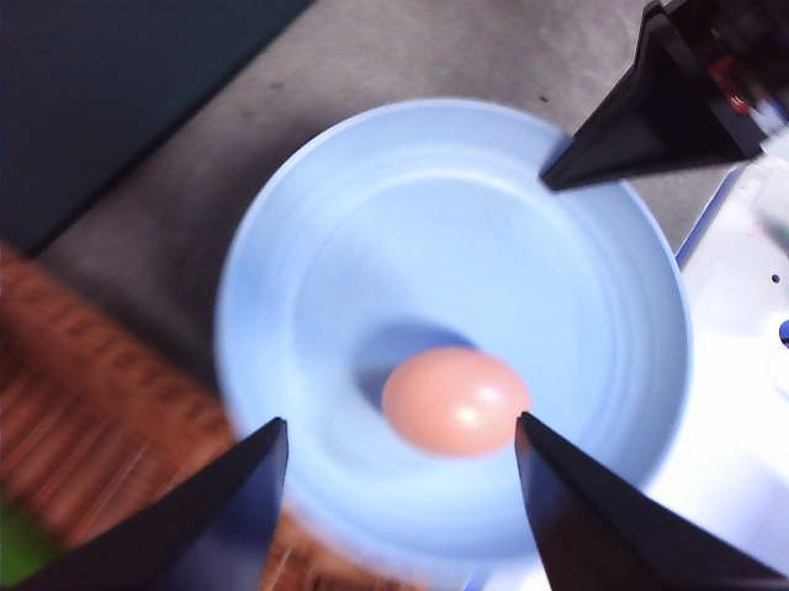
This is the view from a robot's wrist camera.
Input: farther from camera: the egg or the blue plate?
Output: The blue plate
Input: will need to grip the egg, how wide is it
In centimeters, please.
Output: Approx. 4.3 centimeters
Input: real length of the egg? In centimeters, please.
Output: Approx. 6.0 centimeters
